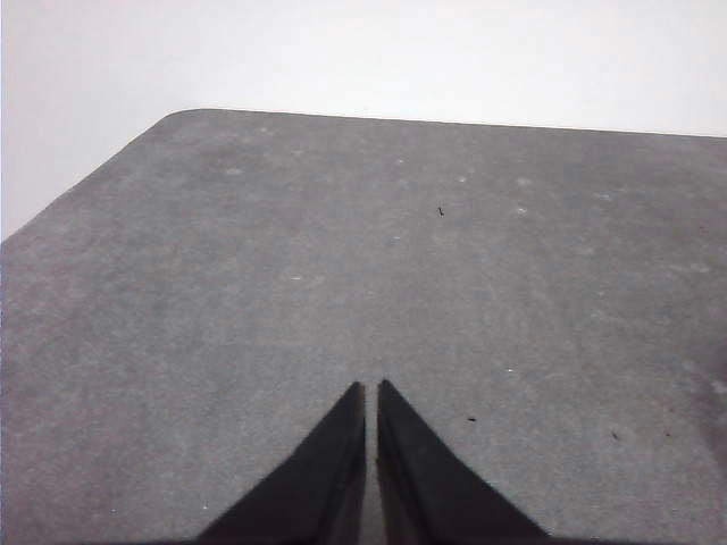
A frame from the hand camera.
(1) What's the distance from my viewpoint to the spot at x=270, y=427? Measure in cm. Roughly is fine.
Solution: 26
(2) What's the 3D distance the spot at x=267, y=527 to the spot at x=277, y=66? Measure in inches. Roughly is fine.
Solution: 27
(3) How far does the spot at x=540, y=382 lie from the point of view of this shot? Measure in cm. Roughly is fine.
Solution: 30
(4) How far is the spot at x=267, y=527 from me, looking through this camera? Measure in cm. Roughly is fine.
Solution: 7
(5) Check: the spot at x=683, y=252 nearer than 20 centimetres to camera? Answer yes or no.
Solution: No.
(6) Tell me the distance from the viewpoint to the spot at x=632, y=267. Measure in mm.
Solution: 411
